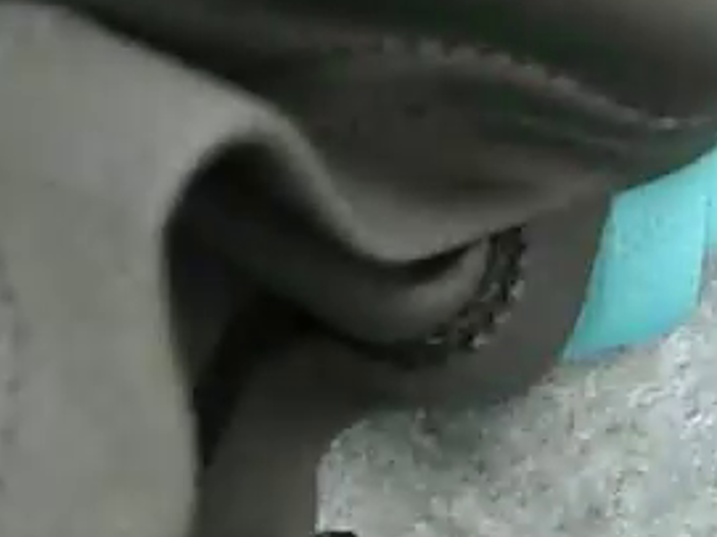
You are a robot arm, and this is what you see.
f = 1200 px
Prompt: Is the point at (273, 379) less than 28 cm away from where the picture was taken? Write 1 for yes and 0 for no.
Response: 1

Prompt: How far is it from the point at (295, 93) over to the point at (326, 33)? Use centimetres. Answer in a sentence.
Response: Between the point at (295, 93) and the point at (326, 33), the distance is 0.7 cm.

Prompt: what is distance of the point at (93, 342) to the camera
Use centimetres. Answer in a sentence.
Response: Measured from the camera, the point at (93, 342) is 6.4 cm away.

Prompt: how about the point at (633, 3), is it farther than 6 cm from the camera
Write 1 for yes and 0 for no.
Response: 1

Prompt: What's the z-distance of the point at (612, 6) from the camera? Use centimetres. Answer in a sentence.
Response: Measured from the camera, the point at (612, 6) is 7.7 cm away.

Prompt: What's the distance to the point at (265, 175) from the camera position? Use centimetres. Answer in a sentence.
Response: Seen from the camera, the point at (265, 175) lies at a depth of 7.4 cm.

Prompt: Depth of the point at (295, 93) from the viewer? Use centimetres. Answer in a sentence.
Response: Judging by eye, the point at (295, 93) is 8.6 cm from the camera.

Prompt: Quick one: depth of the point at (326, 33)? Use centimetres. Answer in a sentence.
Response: The point at (326, 33) appears at a camera distance of 8.0 cm.

